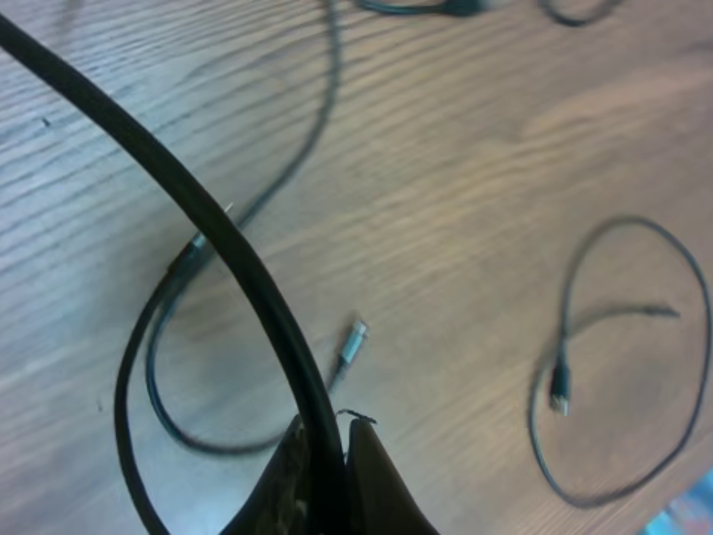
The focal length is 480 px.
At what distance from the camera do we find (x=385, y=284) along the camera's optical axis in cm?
34.8

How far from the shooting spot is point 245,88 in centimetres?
29.5

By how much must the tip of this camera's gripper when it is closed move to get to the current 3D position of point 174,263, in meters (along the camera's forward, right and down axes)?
(0.197, -0.109, -0.037)

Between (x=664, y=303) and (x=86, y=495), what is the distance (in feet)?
1.65

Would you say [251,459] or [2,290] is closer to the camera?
[2,290]

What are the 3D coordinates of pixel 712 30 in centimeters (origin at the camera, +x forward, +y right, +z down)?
(44.6, 32.6, -21.7)

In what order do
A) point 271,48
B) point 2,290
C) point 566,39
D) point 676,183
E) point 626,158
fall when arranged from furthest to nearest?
point 676,183 > point 626,158 > point 566,39 > point 271,48 > point 2,290

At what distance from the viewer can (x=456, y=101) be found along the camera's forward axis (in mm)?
353

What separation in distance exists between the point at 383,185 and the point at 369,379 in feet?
0.46

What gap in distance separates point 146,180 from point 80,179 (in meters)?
0.04

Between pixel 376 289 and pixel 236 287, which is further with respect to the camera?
pixel 376 289

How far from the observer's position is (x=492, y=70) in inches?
14.20

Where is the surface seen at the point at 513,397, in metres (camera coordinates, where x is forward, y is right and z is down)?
(0.407, 0.131, 0.109)

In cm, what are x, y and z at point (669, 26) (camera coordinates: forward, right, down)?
(42.5, 27.4, -21.2)

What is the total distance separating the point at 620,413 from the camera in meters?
0.46

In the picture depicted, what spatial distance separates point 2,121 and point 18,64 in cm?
3.1

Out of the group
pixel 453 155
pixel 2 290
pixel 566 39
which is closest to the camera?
pixel 2 290

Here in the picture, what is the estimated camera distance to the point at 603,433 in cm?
45.5

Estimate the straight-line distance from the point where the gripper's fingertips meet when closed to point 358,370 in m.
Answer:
0.26

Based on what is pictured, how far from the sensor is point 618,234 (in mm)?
430

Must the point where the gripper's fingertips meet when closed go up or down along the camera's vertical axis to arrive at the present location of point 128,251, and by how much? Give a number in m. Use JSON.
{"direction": "up", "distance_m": 0.044}

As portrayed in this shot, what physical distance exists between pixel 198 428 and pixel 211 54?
23.4 cm

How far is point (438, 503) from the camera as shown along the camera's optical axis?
39.1 centimetres

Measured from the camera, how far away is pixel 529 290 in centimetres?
40.0

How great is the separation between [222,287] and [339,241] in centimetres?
8.4

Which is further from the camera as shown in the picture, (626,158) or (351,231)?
(626,158)

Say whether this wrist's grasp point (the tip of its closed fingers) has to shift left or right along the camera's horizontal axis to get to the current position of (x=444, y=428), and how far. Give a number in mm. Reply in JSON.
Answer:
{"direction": "right", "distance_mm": 73}
